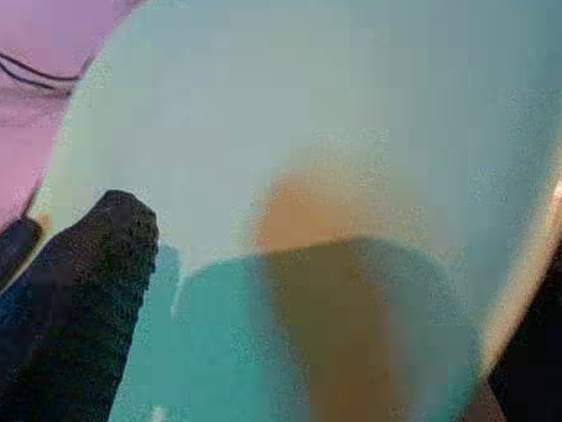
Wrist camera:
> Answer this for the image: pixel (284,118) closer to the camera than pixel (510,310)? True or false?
False
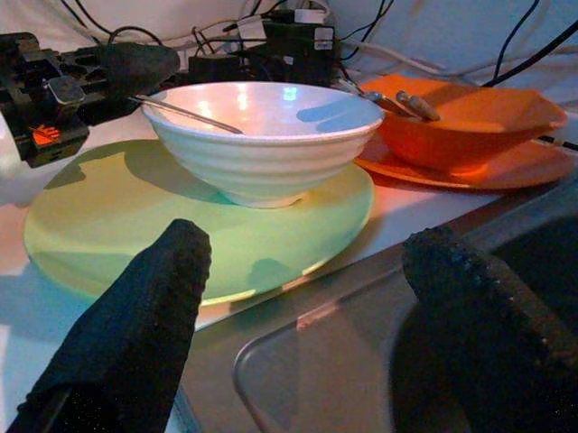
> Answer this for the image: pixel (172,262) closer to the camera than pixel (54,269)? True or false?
True
